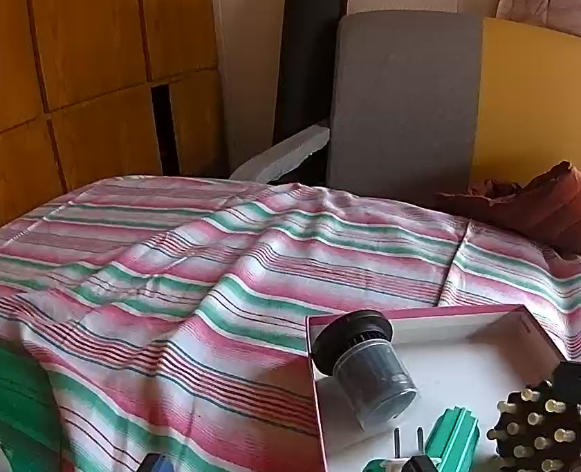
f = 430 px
the spot at (82, 446) distance from viewpoint: 0.223 m
depth reading for the spot at (304, 468): 0.223 m
the spot at (468, 416) depth estimate: 0.209 m
the spot at (359, 211) depth estimate: 0.559 m
sensor-to-spot at (570, 258) distance: 0.444 m
additional distance the spot at (294, 81) beyond the spot at (429, 439): 0.993 m
